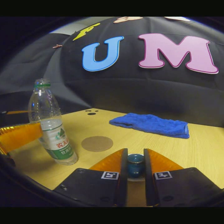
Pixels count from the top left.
1. How far off is the teacup lid at (135,164) from the round coaster at (97,143)? In millimeters, please. Just the number.
225
2. I want to know how far the teacup lid at (135,164) is from the camera. In millimeters, please. Just the number.
105
3. Can you tell me which is farther away, the round coaster at (97,143) or the spot at (72,67)?
spot at (72,67)
4. What's the depth of the spot at (184,56) in this frame? In millimeters, please. Just the number.
299
5. Please tell me the depth of the spot at (172,151) as seen from the camera. In millimeters, please. Just the number.
221
